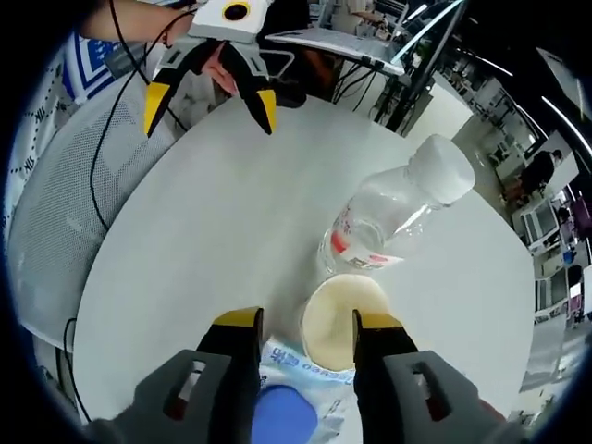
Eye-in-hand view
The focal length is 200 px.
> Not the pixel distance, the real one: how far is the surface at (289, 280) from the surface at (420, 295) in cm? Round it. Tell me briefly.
18 cm or so.
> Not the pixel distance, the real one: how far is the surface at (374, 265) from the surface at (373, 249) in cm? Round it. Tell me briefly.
3 cm or so.
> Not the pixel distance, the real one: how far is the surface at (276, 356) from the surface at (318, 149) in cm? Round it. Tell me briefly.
29 cm or so.
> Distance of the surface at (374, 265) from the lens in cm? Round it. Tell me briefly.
Its depth is about 13 cm.
